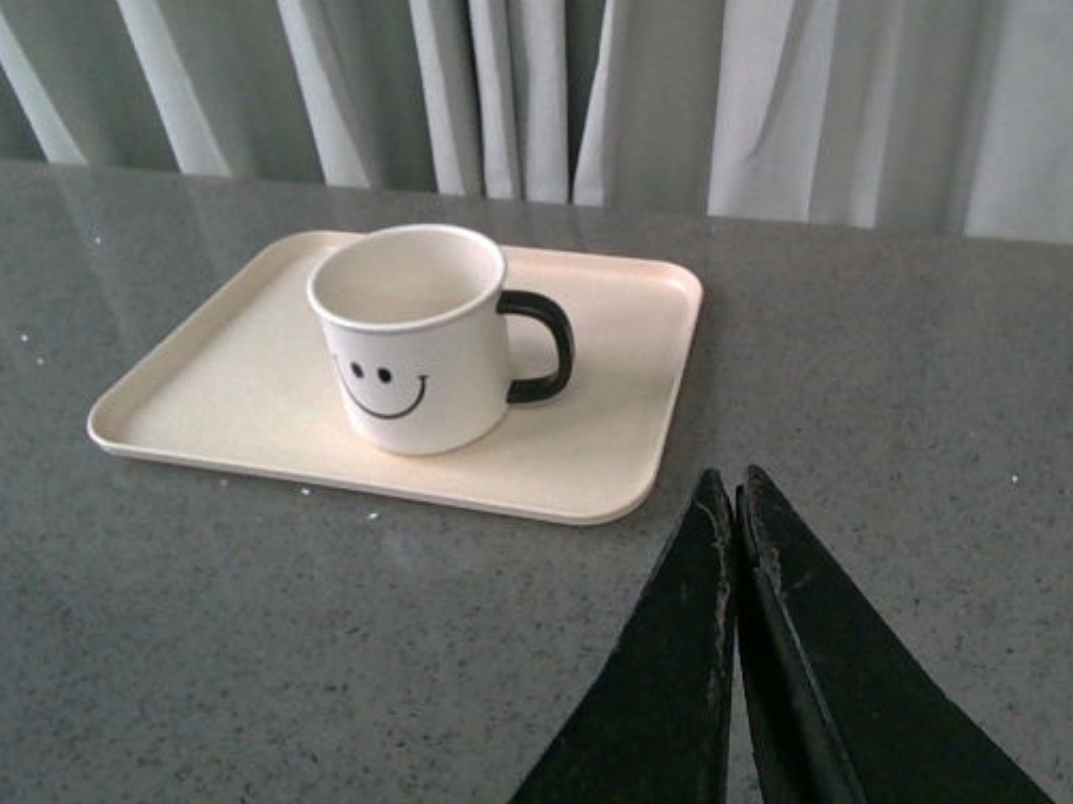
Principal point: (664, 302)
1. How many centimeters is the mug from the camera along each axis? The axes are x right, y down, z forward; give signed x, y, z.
(-13.9, 0.0, 46.5)
